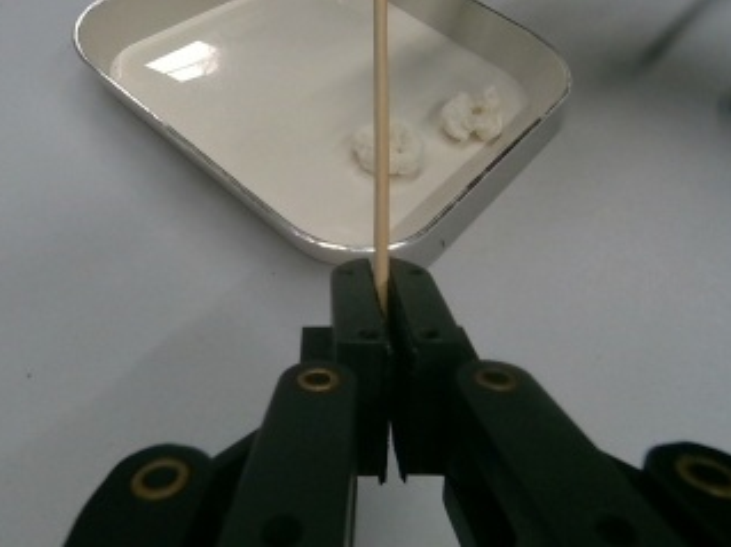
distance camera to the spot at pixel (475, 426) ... 0.06 m.
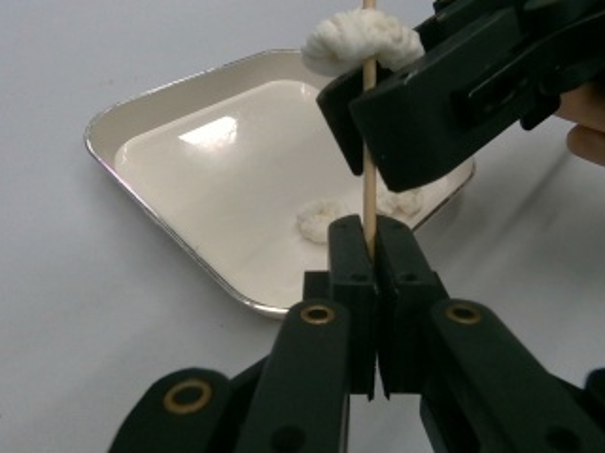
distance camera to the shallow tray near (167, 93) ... 0.22 m.
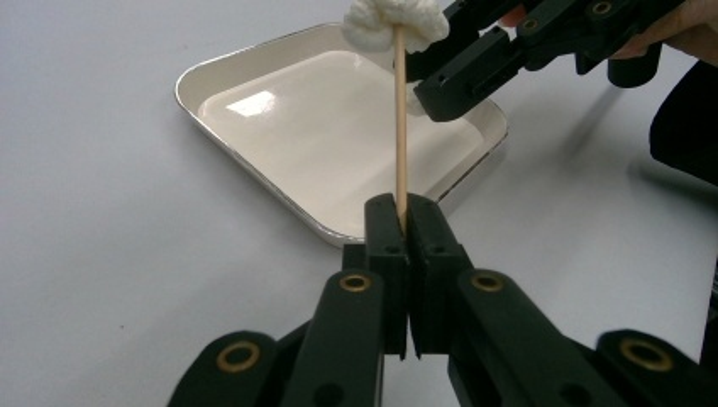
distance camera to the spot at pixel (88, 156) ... 0.18 m.
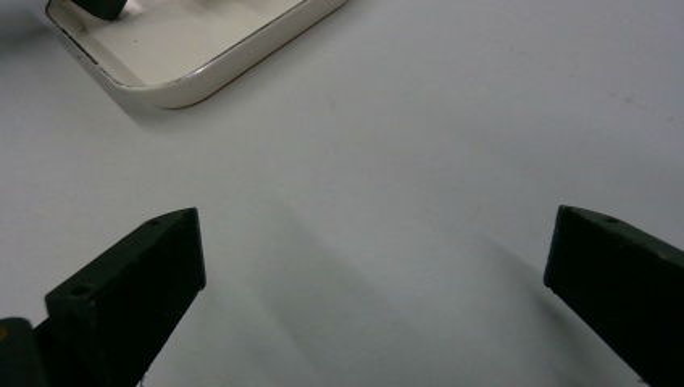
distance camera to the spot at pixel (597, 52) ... 0.15 m.
